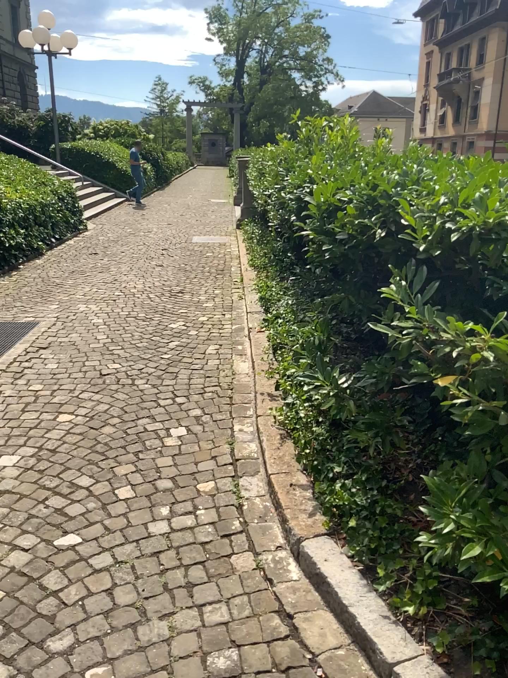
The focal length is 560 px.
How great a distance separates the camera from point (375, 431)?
235 cm

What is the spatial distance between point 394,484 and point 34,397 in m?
2.35

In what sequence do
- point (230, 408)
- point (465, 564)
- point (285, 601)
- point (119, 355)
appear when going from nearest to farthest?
point (465, 564) → point (285, 601) → point (230, 408) → point (119, 355)

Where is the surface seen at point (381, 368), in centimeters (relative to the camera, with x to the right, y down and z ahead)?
(53, 15, 235)

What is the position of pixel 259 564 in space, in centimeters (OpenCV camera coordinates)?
(2, 87, 211)

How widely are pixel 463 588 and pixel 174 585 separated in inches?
38.8

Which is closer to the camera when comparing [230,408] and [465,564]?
[465,564]

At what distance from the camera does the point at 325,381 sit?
102 inches

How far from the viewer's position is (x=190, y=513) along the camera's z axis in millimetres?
2434

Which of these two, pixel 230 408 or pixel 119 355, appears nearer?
pixel 230 408

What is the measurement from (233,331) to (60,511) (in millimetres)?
2500

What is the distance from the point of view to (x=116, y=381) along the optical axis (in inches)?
149

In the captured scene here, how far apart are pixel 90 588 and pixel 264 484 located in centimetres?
89

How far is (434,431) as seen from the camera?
2629 mm

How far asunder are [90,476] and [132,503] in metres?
0.33

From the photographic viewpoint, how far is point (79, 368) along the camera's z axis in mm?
4012

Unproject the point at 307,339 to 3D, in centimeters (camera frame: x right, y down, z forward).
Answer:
(26, 4, 269)

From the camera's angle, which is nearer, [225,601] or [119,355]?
[225,601]

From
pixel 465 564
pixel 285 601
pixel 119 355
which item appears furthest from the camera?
pixel 119 355

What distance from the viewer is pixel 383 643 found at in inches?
66.8

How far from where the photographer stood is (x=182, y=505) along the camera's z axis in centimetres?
249

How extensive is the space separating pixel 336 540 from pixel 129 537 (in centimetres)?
83

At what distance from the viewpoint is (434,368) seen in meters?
1.78
